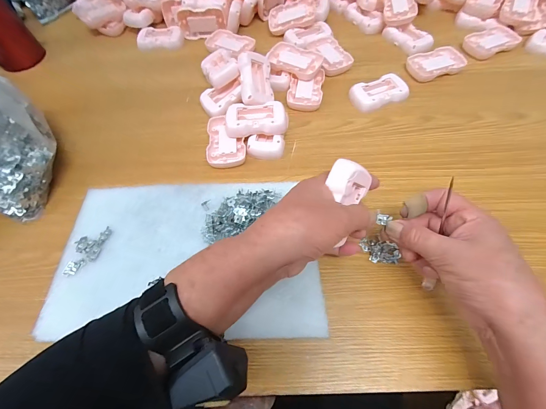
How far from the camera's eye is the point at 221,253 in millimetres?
201

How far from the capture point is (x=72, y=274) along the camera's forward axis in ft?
1.045

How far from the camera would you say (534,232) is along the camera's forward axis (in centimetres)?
32.8

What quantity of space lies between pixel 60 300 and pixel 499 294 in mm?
421

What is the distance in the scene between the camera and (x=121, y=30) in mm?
579

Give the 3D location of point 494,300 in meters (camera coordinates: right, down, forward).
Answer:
(0.161, 0.070, 0.198)

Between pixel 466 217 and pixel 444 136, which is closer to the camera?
pixel 466 217

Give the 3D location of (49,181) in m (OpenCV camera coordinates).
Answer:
(-0.315, -0.032, 0.383)

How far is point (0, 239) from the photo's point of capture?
1.194ft

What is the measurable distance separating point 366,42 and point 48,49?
2.173ft

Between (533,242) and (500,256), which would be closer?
(500,256)

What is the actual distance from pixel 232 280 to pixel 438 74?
0.481 metres

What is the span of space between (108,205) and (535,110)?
2.103ft

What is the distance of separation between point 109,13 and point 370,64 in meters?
0.553

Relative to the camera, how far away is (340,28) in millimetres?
543

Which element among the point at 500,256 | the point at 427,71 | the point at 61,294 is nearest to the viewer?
the point at 500,256

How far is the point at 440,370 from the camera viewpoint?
264 mm

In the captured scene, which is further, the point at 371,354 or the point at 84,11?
the point at 84,11

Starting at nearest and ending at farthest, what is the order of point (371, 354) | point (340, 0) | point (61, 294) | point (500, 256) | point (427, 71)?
point (500, 256) < point (371, 354) < point (61, 294) < point (427, 71) < point (340, 0)

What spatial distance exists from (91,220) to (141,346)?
22.8 cm

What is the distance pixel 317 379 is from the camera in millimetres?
267

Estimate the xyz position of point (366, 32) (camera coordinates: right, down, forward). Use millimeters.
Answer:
(179, -331, 525)

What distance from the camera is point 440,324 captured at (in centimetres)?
28.1
